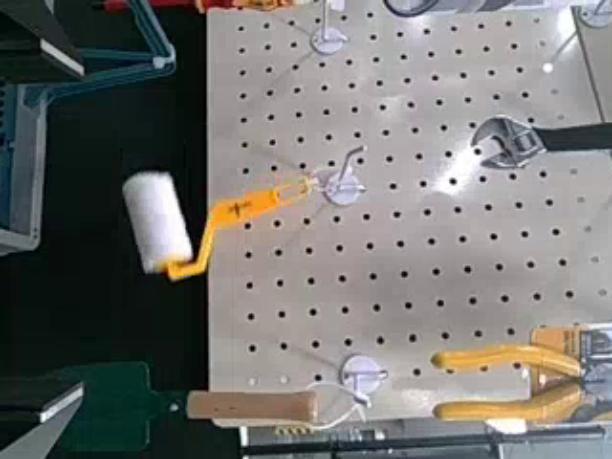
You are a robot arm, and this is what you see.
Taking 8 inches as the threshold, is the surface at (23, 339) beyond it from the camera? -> yes
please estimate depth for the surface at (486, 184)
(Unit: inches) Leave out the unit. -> 16.1
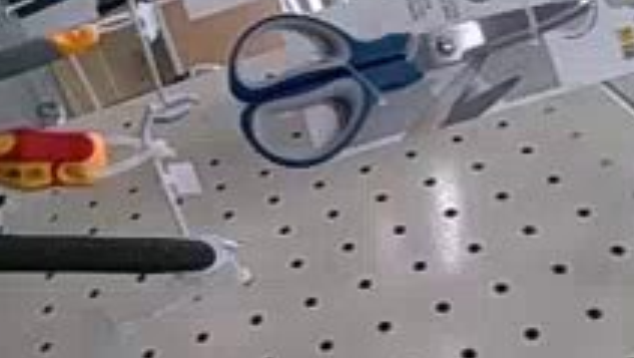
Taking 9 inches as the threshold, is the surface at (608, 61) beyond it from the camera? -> yes
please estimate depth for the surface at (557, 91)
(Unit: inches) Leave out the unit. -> 12.7
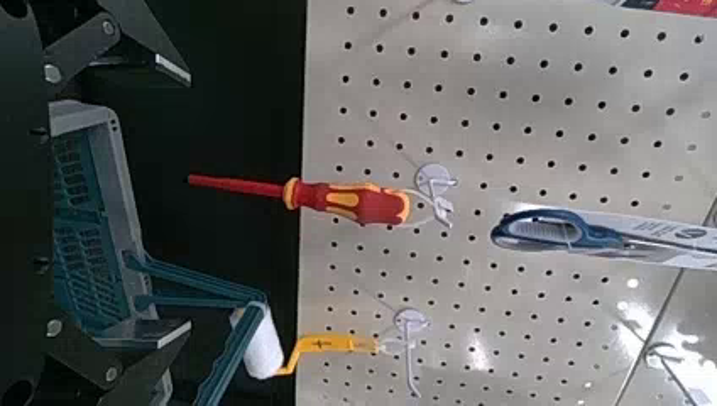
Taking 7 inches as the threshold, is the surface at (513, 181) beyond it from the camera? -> yes
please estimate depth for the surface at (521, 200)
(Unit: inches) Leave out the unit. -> 14.3
